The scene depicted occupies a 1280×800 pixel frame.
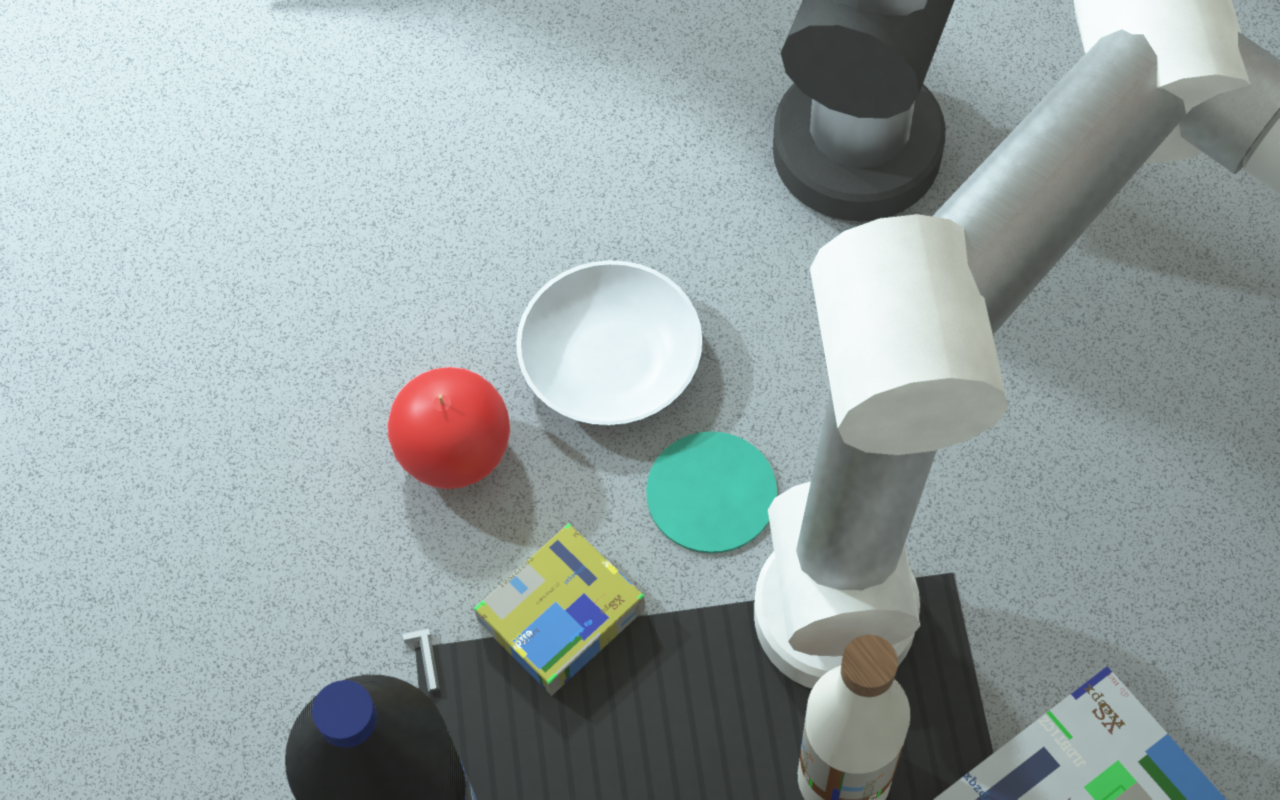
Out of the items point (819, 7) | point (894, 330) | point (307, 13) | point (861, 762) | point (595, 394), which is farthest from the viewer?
point (307, 13)

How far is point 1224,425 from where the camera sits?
4.488ft

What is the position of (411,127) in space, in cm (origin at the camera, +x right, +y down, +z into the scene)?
(-17.5, -20.9, 150.1)

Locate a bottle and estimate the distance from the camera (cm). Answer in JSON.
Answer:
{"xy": [854, 726], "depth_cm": 110.6}

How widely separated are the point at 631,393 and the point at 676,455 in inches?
2.29

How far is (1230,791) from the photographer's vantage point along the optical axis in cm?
125.4

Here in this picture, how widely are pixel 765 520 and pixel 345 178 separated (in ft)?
1.382

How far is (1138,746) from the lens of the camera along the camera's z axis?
124.9cm

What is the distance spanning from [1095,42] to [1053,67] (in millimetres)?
448

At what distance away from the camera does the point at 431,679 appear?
4.254ft

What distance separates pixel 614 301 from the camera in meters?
1.419

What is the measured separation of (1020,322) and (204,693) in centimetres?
62.6

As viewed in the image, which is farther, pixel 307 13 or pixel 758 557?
pixel 307 13

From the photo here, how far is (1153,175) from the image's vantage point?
1460 mm

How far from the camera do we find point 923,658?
129.9 centimetres

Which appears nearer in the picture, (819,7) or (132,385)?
(819,7)

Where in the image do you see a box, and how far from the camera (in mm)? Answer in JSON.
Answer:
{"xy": [560, 609], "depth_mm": 1294}

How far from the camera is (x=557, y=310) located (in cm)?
141.1

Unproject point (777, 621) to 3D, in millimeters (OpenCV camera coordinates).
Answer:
(90, 144, 1277)
